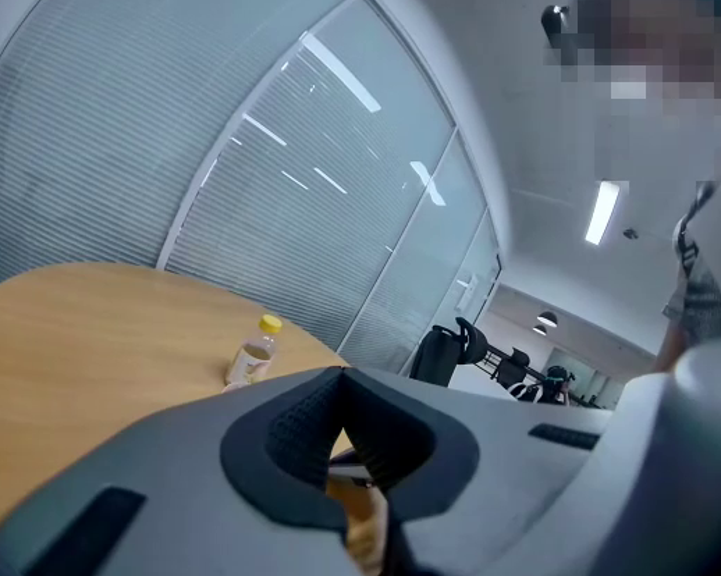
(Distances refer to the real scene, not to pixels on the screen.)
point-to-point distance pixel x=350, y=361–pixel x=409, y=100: 175 cm
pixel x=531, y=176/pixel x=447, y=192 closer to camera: pixel x=447, y=192
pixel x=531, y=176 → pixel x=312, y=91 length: 301 cm
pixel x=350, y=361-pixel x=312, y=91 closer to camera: pixel x=312, y=91
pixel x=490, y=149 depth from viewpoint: 158 cm
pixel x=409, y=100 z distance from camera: 91 cm
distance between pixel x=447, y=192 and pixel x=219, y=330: 163 cm
